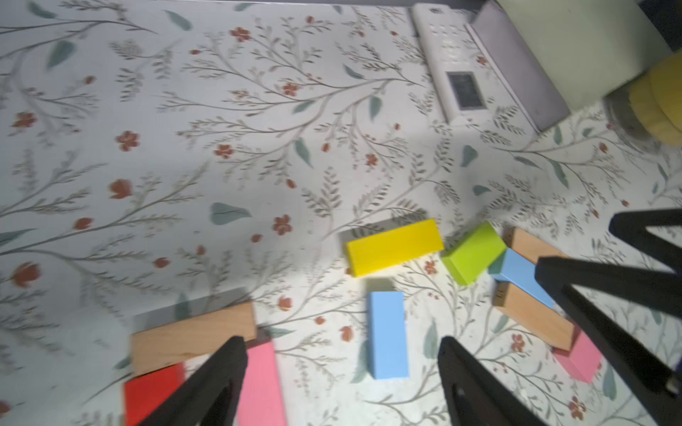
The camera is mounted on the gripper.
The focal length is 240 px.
Side of the pink block seen at x=262, y=383 with respect to the end effector: left or right?
=> left
How far does the hand have to reach forward to get level with the pink block seen at x=262, y=383? I need it in meters. Just the number.
=> 0.034
Please report the up or down distance, in the wrist camera image, between the gripper's pointing line and the pink block seen at x=262, y=383. I need it in meters.
=> down: 0.084
